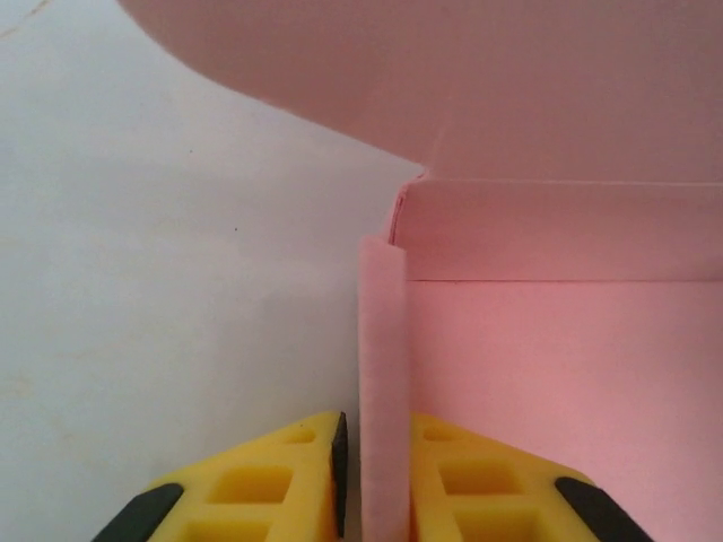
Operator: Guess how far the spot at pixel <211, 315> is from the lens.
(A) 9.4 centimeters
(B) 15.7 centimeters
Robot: A
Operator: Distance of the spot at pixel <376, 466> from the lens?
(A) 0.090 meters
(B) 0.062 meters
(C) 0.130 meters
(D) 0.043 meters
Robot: B
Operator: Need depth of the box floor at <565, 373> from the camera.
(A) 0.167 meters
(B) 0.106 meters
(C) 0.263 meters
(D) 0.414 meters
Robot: B
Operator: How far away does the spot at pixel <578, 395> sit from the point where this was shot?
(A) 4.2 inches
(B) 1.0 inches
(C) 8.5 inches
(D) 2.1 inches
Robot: A
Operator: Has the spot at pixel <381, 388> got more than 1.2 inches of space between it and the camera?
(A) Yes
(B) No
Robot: A
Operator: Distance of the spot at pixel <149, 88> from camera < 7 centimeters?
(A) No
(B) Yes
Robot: A
